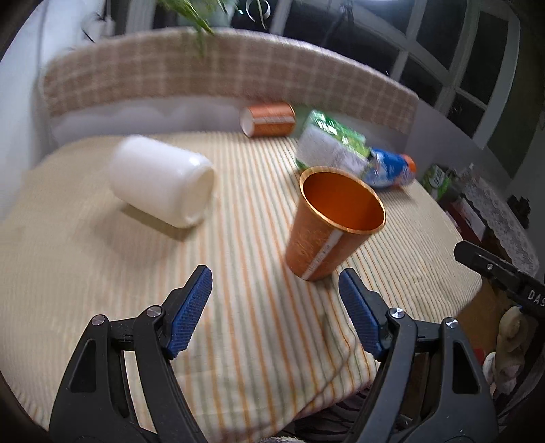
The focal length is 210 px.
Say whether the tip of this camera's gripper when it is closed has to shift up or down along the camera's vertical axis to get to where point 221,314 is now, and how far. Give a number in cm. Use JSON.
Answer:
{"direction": "down", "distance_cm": 4.4}

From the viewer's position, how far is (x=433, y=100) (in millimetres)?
1258

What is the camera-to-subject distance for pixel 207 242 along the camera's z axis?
19.6cm

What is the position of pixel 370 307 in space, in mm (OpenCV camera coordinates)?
(42, 40, 78)

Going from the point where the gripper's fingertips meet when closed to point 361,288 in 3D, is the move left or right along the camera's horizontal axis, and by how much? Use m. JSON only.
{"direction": "right", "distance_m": 0.043}

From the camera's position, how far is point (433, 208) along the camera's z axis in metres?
0.364

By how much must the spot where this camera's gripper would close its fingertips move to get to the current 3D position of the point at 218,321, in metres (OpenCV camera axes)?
(-0.043, 0.048, 0.016)

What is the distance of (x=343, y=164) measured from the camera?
25.4 cm

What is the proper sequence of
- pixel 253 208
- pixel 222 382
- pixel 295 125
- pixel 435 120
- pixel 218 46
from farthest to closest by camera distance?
pixel 435 120 > pixel 295 125 > pixel 218 46 > pixel 253 208 > pixel 222 382

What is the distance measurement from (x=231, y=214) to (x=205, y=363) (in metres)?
0.155

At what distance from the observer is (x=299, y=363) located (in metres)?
0.135

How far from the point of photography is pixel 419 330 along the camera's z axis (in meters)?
0.061

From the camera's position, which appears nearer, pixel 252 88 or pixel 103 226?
pixel 103 226

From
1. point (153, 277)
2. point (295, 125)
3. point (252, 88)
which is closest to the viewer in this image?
point (153, 277)

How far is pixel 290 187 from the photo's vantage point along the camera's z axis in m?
0.287

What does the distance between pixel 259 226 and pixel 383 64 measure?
5.036ft

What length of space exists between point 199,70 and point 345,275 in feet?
1.278

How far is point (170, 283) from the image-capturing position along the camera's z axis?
158mm

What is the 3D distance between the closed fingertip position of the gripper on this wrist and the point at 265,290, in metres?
0.055

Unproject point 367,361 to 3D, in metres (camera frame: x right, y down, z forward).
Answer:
(0.084, 0.130, 0.140)

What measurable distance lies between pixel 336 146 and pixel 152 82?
341 millimetres

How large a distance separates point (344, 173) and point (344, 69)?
0.332 m

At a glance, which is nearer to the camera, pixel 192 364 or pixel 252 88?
pixel 192 364

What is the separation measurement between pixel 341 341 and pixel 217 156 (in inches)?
11.40

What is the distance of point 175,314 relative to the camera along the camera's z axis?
0.070m

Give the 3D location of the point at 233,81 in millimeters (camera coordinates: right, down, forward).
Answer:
(-73, -251, 329)

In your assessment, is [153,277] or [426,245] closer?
[153,277]
